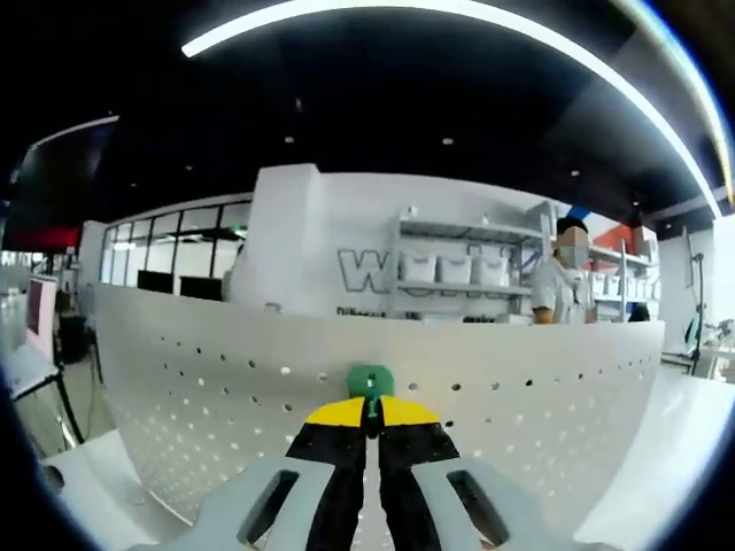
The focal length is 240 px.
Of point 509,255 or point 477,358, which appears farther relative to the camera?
point 509,255

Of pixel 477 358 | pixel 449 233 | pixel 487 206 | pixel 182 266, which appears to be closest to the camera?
pixel 477 358

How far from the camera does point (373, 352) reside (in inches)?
5.24

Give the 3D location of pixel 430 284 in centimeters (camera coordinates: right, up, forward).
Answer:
(48.7, 0.3, 200.2)

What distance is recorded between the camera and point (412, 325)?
0.13 m

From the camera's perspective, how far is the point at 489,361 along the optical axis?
0.13m

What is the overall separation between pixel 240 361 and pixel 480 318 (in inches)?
107.83

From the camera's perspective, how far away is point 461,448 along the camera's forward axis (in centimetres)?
12.6

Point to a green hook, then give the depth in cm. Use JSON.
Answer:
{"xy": [370, 382], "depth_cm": 12.3}

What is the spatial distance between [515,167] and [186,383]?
2.95m

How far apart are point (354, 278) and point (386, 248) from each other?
474 mm

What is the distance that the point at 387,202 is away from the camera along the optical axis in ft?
8.65

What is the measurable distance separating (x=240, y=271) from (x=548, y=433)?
267.4cm

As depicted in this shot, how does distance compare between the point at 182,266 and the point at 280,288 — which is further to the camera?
the point at 182,266

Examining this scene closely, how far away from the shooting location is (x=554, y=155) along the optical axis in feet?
5.63

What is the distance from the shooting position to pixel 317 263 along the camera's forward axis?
104.57 inches

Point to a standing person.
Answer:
[565, 293]

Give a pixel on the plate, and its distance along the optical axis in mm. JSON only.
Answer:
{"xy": [517, 402], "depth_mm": 124}

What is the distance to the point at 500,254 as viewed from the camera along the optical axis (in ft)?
8.36

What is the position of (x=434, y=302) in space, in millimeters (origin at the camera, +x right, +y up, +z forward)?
(677, -194, 2565)
